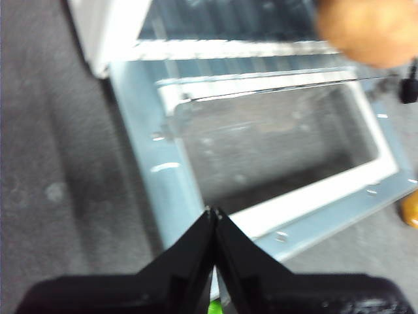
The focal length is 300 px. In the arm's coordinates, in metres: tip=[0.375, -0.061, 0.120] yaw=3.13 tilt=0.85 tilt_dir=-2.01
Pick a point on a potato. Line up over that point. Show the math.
Potato: at (372, 29)
Spot straight below the gripper: (150, 251)
Offset right in the image: about 0.126 m
Offset up in the image: about 0.155 m
Image right, in the arm's axes = (cos(yaw), sin(yaw)) = (cos(3.13), sin(3.13)) = (-1.000, 0.012)
Image up, in the arm's axes = (-sin(yaw), cos(yaw)) = (-0.012, -1.000)
Move = offset right * image right + offset up * image up = 0.126 * (-1.000, 0.012) + 0.155 * (-0.012, -1.000) = (-0.128, -0.153) m
New position = tip + move = (0.375, -0.061) + (-0.128, -0.153) = (0.247, -0.214) m
Distance to move = sqrt((-0.128)^2 + (-0.153)^2) = 0.199 m
Lined up before the move (within 0.02 m)? 0.199 >= 0.02, so no
